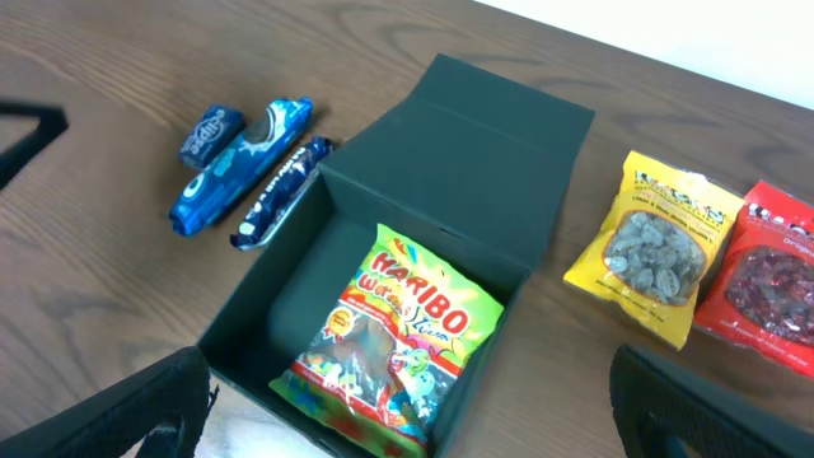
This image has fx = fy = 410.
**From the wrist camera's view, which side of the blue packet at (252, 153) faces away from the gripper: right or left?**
left

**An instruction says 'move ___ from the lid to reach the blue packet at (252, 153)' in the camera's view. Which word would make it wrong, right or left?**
right

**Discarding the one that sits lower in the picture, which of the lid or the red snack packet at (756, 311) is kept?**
the lid

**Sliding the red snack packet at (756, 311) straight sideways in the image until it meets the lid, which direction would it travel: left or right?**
left

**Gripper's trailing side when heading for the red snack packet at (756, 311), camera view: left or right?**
left

